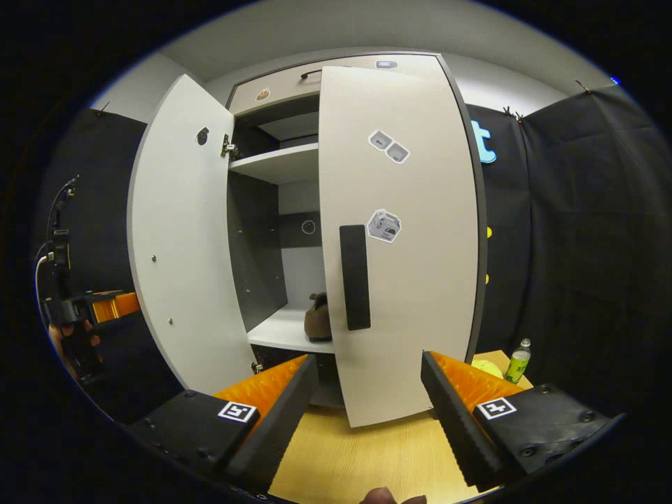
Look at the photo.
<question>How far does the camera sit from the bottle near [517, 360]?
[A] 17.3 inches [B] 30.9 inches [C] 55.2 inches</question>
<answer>A</answer>
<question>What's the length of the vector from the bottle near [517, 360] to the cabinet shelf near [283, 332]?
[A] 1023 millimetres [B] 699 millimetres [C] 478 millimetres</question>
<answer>B</answer>
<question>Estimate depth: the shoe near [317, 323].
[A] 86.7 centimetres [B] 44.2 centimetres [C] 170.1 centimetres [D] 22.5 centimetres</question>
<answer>B</answer>
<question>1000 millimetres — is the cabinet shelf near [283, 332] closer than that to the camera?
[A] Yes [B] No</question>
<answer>A</answer>
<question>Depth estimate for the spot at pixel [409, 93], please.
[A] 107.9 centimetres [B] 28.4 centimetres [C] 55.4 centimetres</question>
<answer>B</answer>
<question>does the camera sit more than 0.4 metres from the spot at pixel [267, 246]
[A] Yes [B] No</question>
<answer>A</answer>
